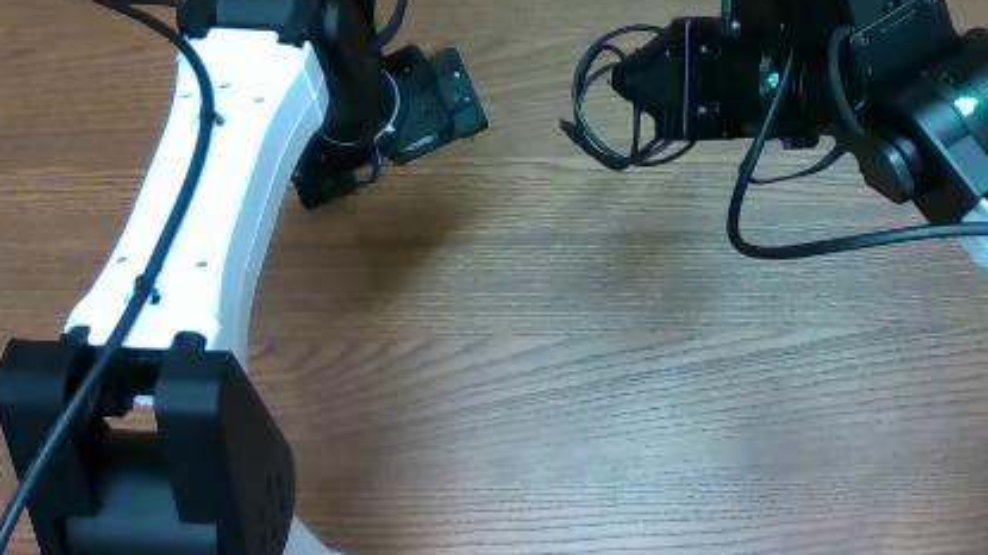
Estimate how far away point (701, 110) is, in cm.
57.9
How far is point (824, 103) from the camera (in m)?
0.536
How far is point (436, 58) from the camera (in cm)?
76.4
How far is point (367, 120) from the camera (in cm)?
68.0
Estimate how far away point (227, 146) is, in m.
0.495
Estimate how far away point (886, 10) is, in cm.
48.5
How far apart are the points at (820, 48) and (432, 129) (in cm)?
29.0
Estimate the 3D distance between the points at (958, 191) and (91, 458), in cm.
38.4
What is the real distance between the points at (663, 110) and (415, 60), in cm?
22.4
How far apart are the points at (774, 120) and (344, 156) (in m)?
0.308
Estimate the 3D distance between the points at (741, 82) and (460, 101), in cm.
24.7
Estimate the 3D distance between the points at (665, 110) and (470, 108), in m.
0.202
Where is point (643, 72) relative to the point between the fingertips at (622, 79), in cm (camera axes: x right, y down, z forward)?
1.3, -0.3, -1.6
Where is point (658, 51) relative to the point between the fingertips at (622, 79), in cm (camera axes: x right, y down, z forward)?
2.1, -1.2, -4.6
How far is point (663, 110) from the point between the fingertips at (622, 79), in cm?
9.2
